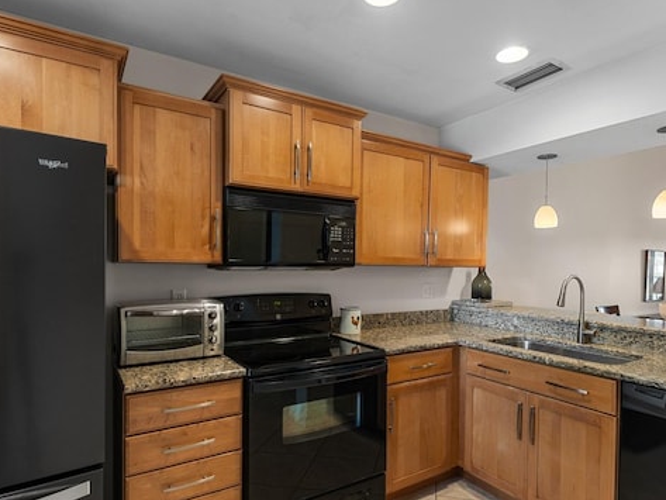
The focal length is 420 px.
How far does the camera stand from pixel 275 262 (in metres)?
2.35

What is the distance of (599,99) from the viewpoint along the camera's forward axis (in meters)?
2.38

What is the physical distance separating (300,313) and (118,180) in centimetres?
125

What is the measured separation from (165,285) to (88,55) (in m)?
1.15

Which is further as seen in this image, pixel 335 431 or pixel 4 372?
pixel 335 431

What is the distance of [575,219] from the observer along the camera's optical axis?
5.24m

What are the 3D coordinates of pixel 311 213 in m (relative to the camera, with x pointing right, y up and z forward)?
(-0.12, 0.21, 2.48)

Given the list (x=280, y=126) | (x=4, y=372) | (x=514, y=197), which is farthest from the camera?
(x=514, y=197)

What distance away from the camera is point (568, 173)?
5143 millimetres

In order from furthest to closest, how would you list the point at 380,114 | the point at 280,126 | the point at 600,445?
the point at 380,114 → the point at 280,126 → the point at 600,445

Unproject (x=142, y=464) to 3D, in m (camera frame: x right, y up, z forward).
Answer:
(-0.75, -0.86, 1.69)

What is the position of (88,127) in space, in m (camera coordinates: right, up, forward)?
(-1.04, 0.52, 1.86)

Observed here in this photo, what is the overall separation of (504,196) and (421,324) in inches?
84.5

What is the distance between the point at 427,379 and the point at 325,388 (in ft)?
2.45

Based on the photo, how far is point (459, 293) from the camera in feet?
11.8

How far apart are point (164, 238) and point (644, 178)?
22.4 feet

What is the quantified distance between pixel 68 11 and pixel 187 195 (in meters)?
0.97

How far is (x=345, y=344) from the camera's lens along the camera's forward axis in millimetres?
2454

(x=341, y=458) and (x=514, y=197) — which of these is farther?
(x=514, y=197)

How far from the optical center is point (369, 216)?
2787mm

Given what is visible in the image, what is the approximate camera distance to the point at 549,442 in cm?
210

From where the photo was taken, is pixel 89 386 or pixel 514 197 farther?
pixel 514 197

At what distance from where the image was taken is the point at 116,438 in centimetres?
198
